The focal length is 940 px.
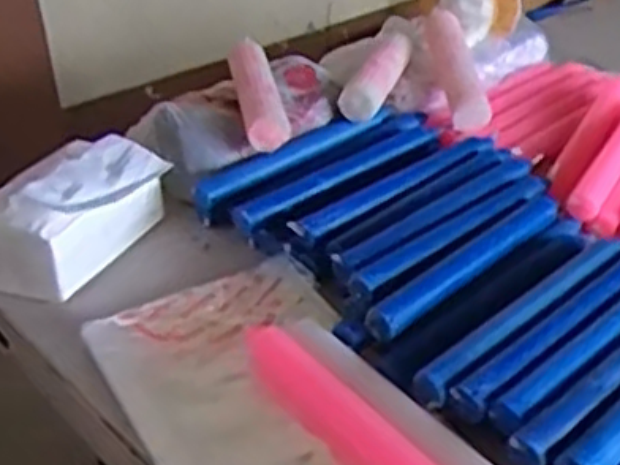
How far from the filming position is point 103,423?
58.7 cm

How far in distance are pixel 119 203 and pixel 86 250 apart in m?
0.043

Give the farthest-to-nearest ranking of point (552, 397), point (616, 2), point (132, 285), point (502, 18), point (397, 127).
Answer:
point (616, 2)
point (502, 18)
point (397, 127)
point (132, 285)
point (552, 397)

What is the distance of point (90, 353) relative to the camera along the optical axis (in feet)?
2.000

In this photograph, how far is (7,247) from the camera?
67.4 cm

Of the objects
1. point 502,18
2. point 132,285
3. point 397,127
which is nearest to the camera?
point 132,285

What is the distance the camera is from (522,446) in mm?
485

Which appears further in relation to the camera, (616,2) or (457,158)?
(616,2)

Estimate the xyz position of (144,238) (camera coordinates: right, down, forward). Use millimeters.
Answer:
(-132, 4, 750)

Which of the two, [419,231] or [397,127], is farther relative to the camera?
[397,127]

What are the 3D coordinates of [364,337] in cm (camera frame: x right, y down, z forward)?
(3.4, 6.6, 58.8)

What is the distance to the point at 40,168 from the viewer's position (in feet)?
2.324

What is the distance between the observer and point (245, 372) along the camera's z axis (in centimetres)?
59.0

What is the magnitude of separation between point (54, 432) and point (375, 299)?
1210 millimetres

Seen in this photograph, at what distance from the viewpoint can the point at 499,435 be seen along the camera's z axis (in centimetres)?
50.4

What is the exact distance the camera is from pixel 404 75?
87.0 cm

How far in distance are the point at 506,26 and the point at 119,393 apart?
1.797 feet

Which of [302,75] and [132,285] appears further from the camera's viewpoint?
[302,75]

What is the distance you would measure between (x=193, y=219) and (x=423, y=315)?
23.6 centimetres

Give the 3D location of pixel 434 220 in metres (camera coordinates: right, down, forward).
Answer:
(0.088, -0.008, 0.670)

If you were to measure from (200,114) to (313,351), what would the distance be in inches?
10.53

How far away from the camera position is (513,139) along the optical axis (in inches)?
31.12

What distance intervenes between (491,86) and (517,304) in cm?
36.7
